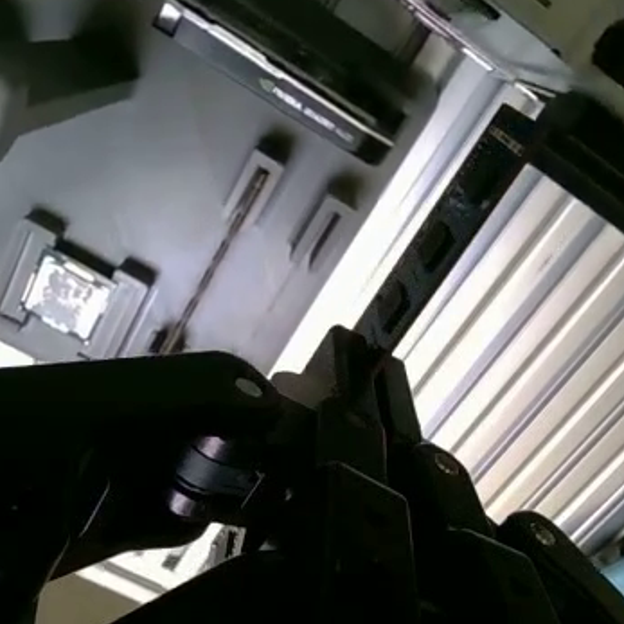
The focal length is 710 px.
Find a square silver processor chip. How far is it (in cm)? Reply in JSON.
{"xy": [69, 297], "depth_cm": 33.9}
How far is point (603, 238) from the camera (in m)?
0.34
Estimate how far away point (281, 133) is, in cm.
31.2
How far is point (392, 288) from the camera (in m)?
0.15
